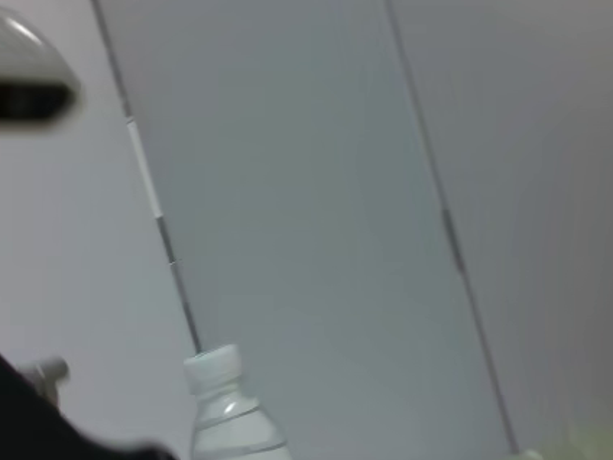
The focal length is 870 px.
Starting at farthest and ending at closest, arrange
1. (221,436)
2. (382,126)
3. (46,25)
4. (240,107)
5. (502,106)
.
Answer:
(46,25), (240,107), (382,126), (502,106), (221,436)

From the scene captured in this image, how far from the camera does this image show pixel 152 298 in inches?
36.86

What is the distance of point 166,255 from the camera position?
94.9 centimetres

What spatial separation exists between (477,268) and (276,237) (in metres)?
0.231

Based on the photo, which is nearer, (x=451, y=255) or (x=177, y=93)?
(x=451, y=255)

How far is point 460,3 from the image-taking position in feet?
1.878

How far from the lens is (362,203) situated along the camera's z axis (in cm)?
69.6

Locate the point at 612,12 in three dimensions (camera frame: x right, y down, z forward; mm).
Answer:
(172, -123, 495)

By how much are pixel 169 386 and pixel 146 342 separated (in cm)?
5.5

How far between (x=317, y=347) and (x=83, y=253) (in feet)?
0.900

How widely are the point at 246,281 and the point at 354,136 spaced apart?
23.2 cm

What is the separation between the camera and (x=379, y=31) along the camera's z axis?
0.633 meters

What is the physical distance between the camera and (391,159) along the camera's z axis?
0.657m

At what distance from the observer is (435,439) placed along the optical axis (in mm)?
702

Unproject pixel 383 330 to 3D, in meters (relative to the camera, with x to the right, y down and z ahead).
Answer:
(0.063, 0.083, 0.716)

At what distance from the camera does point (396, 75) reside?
24.88 inches

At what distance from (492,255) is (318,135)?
0.187 m

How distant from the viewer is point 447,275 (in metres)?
0.644

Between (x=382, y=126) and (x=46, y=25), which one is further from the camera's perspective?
(x=46, y=25)

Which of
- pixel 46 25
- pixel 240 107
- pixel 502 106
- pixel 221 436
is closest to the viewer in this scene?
pixel 221 436

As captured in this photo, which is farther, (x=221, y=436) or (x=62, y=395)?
(x=62, y=395)

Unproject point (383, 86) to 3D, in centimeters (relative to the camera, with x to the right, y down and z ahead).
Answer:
(5.7, -10.6, 64.4)

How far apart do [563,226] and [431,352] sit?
17.0 centimetres
